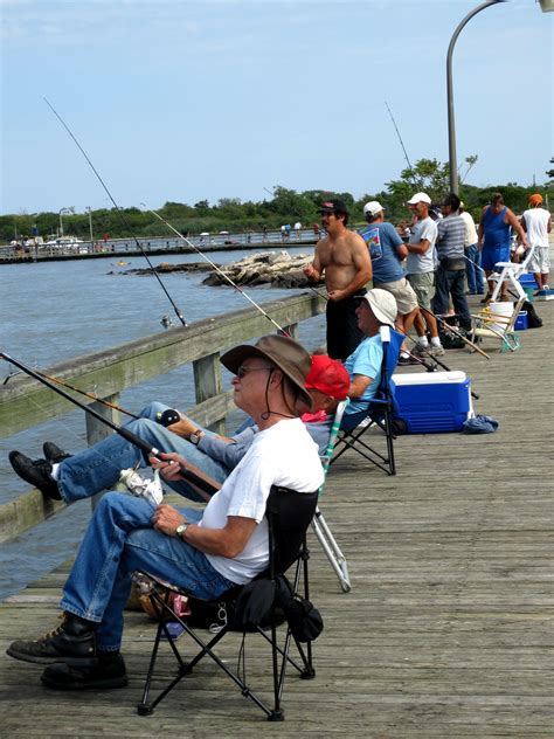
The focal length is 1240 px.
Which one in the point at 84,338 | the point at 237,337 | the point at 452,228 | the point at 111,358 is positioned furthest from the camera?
the point at 84,338

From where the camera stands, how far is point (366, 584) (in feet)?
16.4

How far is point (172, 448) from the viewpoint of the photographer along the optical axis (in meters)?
4.95

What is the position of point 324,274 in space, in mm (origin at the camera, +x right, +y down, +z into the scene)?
(395, -794, 10297)

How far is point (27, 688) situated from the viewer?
3998 mm

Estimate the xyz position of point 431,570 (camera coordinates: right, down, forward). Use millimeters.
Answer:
(646, 836, 5148)

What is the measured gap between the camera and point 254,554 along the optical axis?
145 inches

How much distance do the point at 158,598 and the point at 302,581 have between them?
160cm

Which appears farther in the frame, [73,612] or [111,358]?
[111,358]

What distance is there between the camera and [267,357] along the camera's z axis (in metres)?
3.69

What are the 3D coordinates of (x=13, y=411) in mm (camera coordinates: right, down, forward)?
(-998, 157, 4676)

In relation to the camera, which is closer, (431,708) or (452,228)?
(431,708)

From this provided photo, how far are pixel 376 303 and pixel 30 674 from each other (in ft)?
11.4

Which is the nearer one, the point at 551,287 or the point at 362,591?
the point at 362,591

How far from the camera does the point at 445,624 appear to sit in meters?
4.46

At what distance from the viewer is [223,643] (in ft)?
14.4

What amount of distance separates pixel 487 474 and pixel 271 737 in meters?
3.62

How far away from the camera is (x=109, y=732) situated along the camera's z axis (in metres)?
3.64

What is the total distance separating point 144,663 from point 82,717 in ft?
1.59

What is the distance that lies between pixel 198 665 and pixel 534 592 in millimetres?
1409

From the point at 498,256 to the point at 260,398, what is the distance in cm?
1245

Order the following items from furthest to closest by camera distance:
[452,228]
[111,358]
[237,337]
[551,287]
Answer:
1. [551,287]
2. [452,228]
3. [237,337]
4. [111,358]

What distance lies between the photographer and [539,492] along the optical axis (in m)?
6.42
